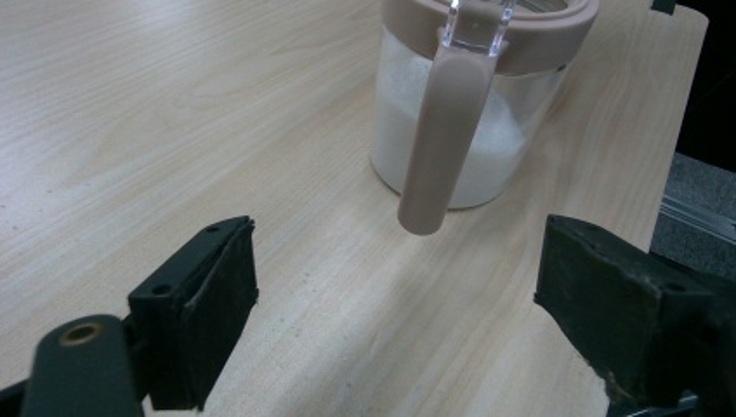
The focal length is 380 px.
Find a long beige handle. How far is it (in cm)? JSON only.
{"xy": [460, 73], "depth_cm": 10.8}
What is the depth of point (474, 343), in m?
0.149
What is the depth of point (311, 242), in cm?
17.2
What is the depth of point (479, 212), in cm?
19.3
